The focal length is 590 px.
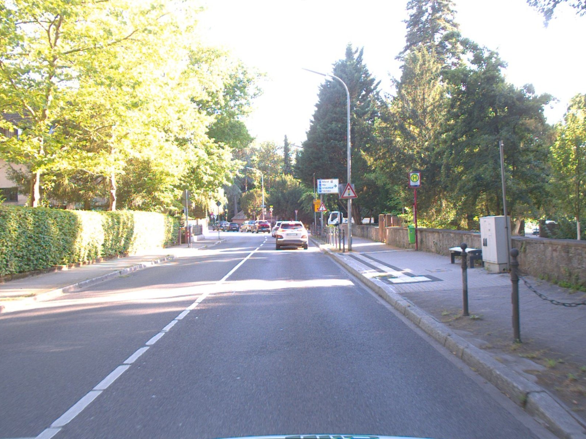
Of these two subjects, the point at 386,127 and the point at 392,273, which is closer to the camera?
the point at 392,273

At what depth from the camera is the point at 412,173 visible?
24371 mm

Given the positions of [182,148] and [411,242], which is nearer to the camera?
[411,242]

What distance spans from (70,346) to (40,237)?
36.2 feet

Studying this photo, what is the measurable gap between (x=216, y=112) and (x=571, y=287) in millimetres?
43638

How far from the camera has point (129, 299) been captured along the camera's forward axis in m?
12.9

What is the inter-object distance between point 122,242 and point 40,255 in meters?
8.78

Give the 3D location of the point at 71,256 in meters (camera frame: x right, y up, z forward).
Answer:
(-7.67, -1.22, 20.65)

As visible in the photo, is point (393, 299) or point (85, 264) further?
point (85, 264)

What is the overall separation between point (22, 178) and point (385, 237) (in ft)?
75.2

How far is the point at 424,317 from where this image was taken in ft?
29.9

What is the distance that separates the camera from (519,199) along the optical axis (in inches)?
865

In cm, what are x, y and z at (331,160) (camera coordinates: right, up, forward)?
(374, 542, 5682)

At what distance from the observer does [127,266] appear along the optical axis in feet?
72.9

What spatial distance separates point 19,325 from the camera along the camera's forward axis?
391 inches

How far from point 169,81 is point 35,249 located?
8.84m

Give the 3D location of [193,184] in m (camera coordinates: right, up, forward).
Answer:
(-8.09, 2.70, 48.08)

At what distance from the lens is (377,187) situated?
51165 millimetres

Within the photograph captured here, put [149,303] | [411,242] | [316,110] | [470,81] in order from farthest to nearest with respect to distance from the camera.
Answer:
[316,110] > [411,242] > [470,81] > [149,303]

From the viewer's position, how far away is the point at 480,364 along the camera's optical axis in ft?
20.6

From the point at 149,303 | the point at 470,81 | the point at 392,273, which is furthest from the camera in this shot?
the point at 470,81

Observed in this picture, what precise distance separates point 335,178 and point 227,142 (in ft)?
42.2

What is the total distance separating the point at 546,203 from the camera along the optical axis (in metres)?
21.4
